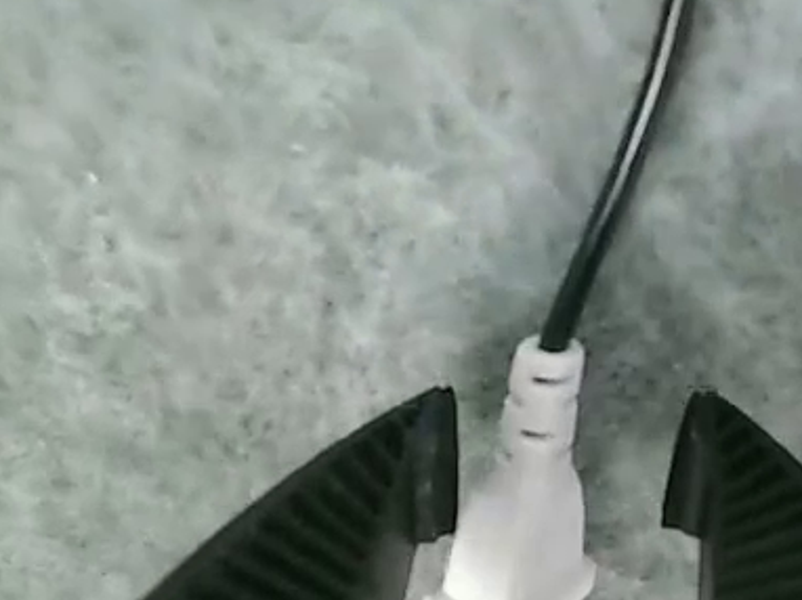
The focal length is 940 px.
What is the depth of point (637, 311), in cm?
12.0
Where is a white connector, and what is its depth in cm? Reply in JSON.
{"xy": [519, 569], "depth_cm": 12.0}
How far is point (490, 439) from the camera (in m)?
0.128
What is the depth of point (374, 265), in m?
0.118
